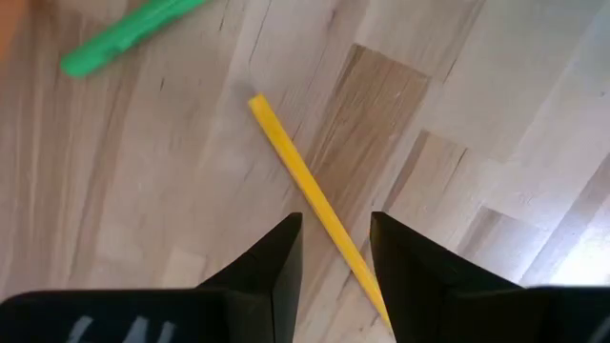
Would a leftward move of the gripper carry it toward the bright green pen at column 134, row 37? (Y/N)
Y

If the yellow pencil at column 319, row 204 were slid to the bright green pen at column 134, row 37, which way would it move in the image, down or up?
Up

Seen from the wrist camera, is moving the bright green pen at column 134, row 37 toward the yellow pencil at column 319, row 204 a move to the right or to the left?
Right

